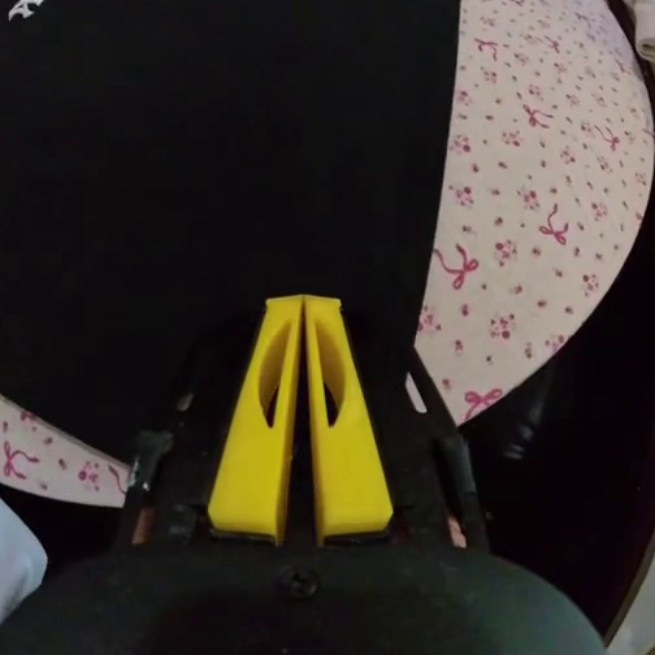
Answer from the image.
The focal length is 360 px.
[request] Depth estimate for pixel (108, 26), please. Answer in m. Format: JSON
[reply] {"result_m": 0.209}
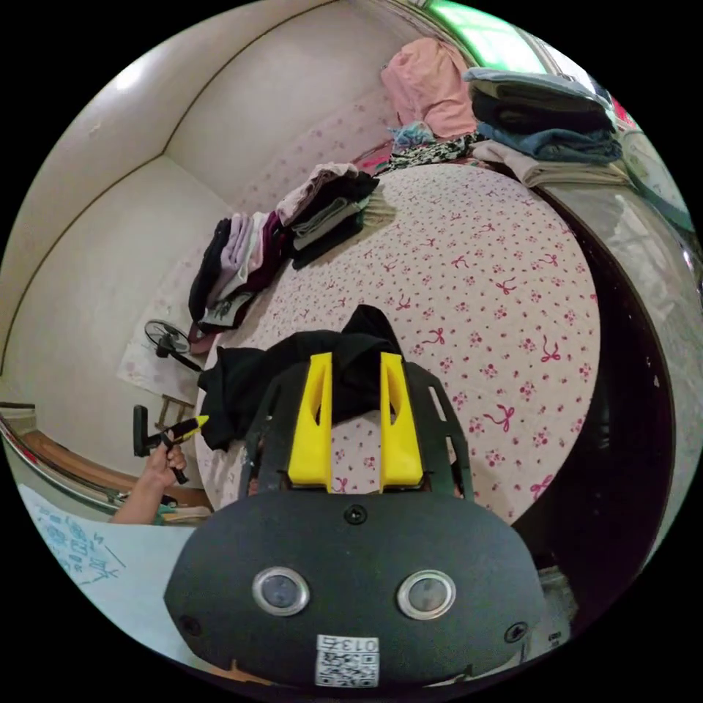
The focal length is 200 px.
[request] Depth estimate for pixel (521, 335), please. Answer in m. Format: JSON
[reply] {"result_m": 0.182}
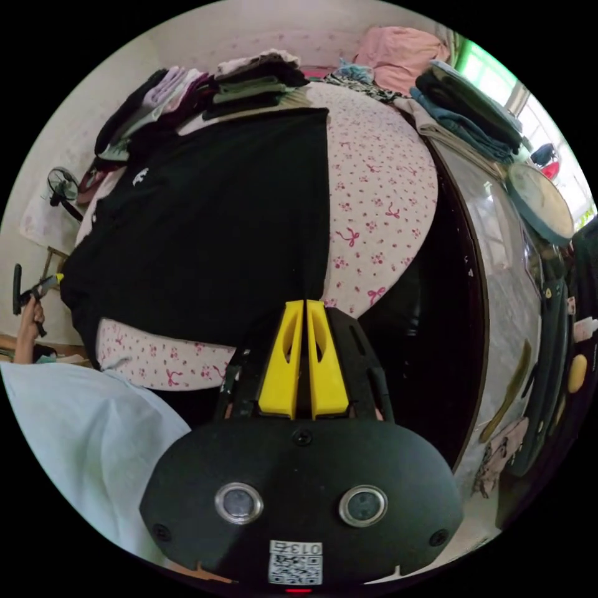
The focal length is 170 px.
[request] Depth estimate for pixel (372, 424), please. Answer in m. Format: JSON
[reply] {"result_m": 0.046}
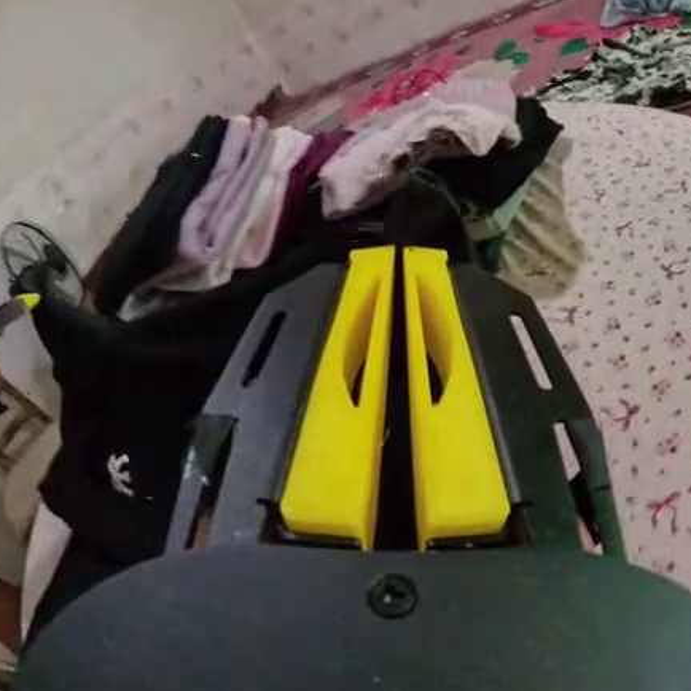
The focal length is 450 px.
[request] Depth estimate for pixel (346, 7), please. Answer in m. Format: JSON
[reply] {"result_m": 2.013}
